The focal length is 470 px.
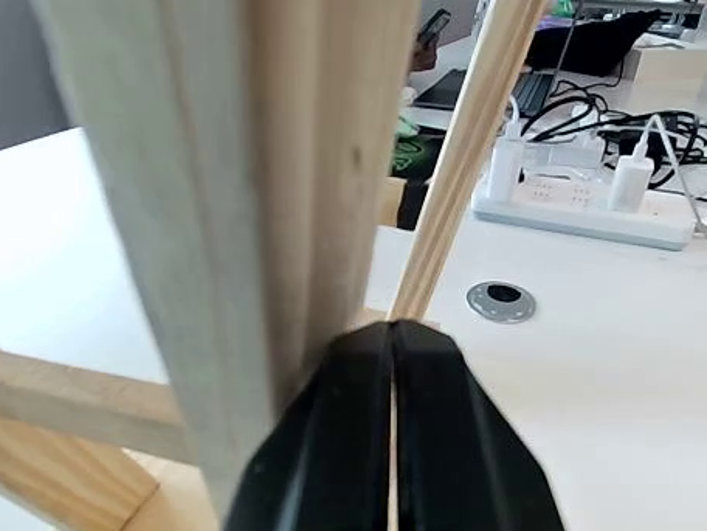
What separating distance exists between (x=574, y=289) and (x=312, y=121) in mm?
386

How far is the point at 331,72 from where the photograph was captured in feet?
0.231

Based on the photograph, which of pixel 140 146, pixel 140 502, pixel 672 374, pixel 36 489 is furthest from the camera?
pixel 672 374

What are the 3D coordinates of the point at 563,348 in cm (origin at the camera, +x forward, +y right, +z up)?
(33.4, 15.5, -6.1)

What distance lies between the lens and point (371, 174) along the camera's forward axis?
0.283 feet

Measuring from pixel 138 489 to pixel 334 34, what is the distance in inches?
8.95

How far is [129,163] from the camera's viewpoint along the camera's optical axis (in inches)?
2.85

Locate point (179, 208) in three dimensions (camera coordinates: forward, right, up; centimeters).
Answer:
(7.3, -2.6, 0.8)

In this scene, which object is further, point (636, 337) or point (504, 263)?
point (504, 263)

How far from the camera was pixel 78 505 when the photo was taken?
0.638 feet

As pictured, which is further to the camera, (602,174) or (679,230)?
(602,174)

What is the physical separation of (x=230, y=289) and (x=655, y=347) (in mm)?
357

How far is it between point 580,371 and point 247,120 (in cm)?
31.5

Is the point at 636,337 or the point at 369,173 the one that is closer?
the point at 369,173

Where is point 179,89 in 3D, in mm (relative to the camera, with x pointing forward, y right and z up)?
(64, -22, 22)

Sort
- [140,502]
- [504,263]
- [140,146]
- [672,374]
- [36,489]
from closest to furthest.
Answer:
[140,146], [36,489], [140,502], [672,374], [504,263]

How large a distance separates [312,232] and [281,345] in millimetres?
20

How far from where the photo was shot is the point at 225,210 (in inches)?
2.83

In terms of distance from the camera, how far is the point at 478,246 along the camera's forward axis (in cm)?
47.1

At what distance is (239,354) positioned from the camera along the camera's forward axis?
8.1cm

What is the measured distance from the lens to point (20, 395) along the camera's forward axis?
0.134 meters

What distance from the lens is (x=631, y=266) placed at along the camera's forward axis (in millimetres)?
430

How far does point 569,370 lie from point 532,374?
0.027m
